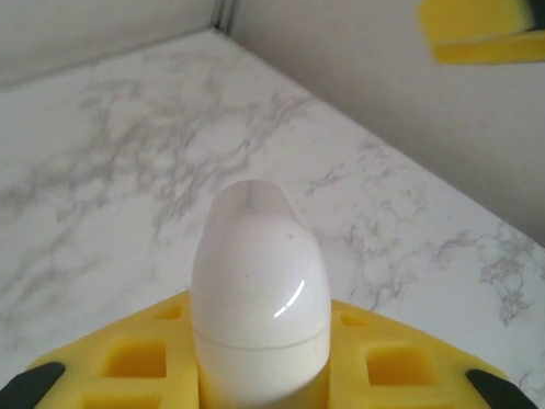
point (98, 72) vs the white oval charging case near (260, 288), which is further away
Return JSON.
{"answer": "point (98, 72)"}
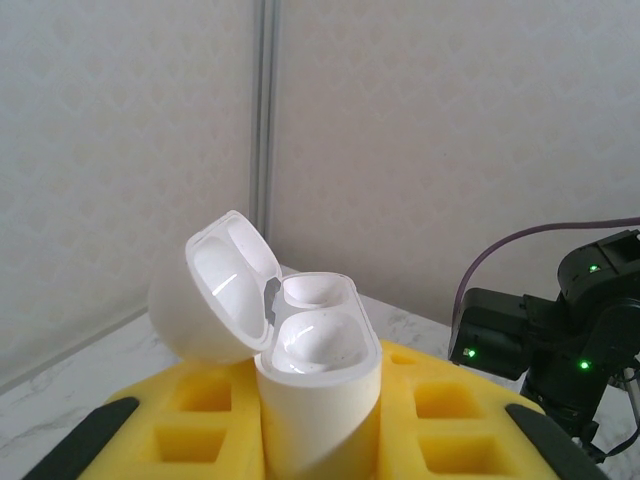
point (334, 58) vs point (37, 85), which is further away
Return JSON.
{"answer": "point (334, 58)"}
